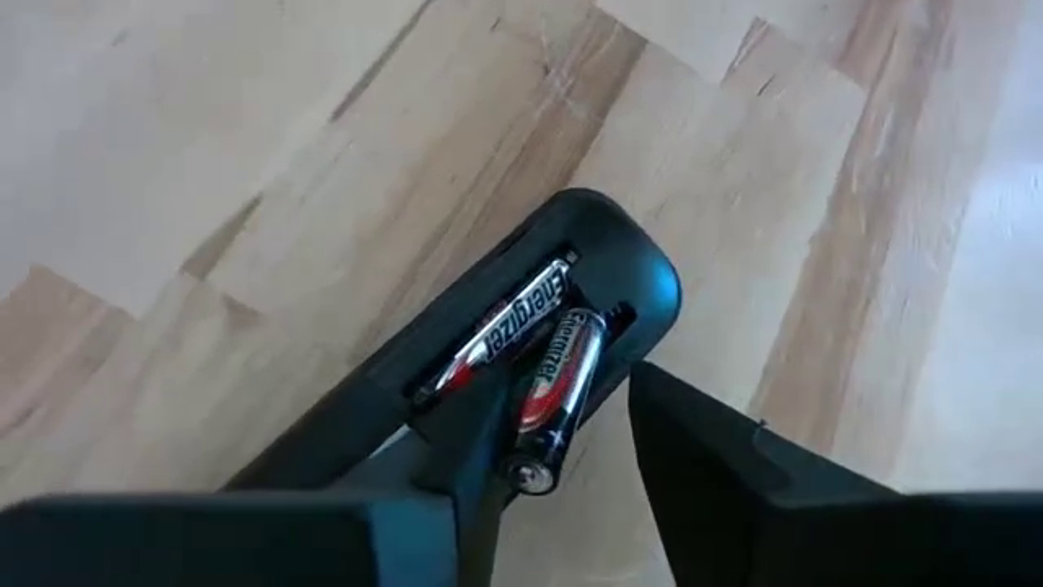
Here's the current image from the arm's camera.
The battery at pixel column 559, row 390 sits 9.2 cm from the camera.
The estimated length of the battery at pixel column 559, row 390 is 3.6 cm.
